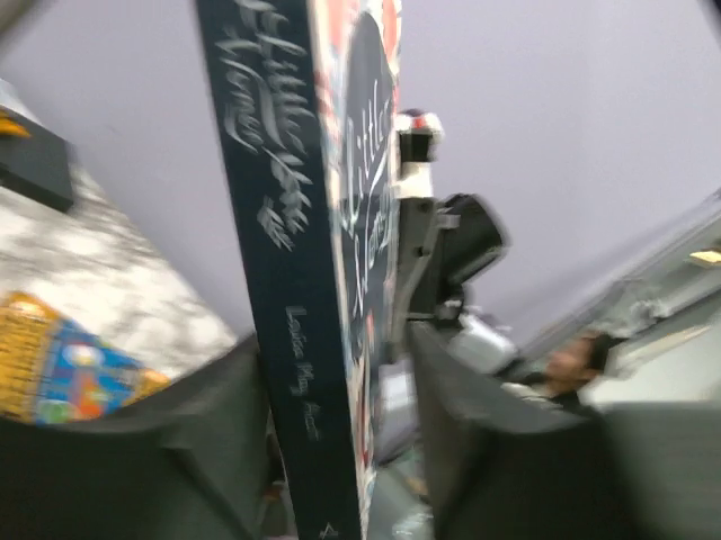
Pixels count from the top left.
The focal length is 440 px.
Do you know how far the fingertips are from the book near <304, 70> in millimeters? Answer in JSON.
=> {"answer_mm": 91}
